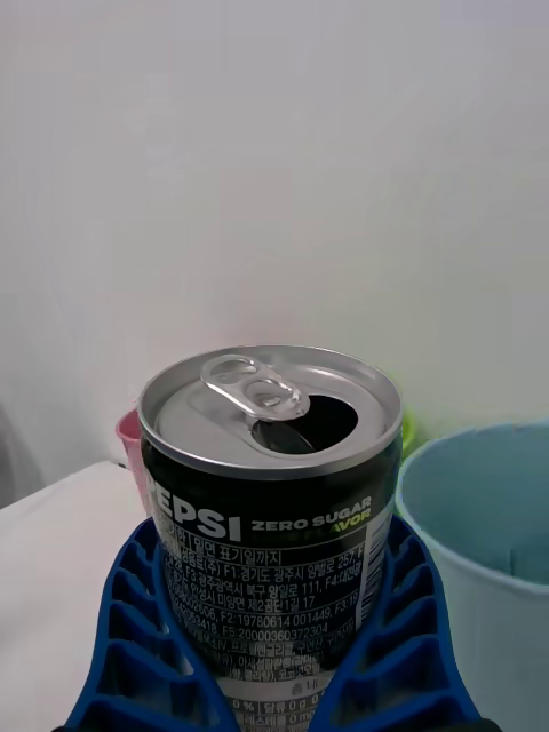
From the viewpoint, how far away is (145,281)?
0.640 meters

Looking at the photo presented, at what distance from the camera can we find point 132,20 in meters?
0.488

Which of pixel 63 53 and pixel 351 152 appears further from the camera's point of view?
pixel 63 53

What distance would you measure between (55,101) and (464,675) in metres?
0.787

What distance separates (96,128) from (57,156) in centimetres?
12.7

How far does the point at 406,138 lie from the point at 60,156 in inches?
21.97

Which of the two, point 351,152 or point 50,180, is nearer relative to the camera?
point 351,152

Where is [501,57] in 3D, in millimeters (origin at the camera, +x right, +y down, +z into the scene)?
(152, -205, 292)

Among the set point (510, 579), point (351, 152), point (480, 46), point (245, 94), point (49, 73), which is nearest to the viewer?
point (510, 579)

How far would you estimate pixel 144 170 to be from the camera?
56.2 cm

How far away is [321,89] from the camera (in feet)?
1.238

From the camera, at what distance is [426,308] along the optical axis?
1.246ft

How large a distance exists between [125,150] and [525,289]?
1.642 feet

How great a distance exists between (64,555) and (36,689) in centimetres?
22.6

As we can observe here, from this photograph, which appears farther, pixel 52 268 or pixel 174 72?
pixel 52 268

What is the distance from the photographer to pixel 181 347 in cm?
63.7

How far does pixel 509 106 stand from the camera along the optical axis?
29.7 cm

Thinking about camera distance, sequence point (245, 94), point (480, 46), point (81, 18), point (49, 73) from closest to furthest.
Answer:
point (480, 46), point (245, 94), point (81, 18), point (49, 73)

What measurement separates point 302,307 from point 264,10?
0.263 metres

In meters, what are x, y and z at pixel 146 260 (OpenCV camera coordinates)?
(-0.170, -0.152, 0.622)

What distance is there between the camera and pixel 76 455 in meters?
1.067

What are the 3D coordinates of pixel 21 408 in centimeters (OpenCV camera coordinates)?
(-68.0, 10.8, 122.1)

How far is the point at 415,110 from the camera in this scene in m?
0.335
